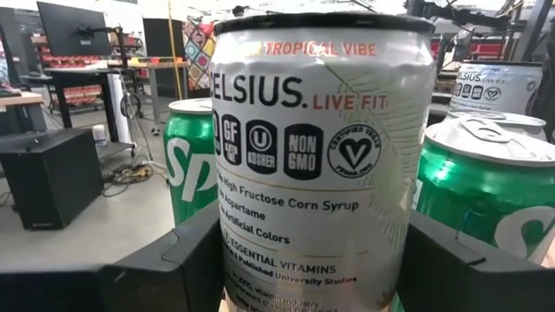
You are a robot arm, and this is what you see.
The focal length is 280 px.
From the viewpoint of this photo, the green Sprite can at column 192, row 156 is 6.9in away.
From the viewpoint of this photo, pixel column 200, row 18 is 206.0in away.
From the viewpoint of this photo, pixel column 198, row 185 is 7.1in away.
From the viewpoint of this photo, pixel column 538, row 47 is 32.3in away.
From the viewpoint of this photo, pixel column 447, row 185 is 4.6in away.
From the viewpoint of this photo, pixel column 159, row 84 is 158.8in away.
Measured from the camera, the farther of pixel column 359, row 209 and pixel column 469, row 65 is pixel column 469, row 65.
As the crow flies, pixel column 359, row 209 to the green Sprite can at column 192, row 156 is 5.4in.
